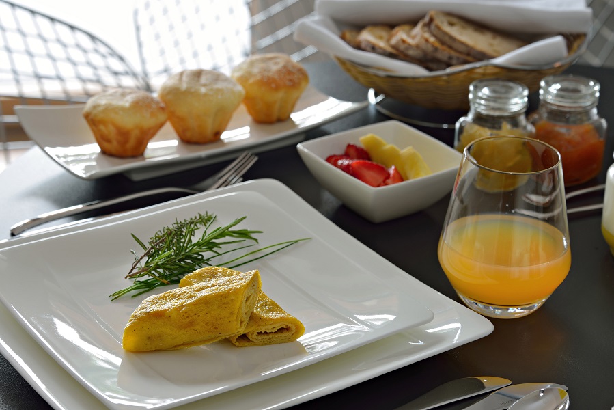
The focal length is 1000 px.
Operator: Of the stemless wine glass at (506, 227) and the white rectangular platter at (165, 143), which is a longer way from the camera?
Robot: the white rectangular platter
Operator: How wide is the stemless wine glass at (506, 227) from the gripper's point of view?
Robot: 7.9 cm
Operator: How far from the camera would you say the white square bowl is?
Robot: 76.3 cm
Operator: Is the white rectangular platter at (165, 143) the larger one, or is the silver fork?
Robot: the white rectangular platter
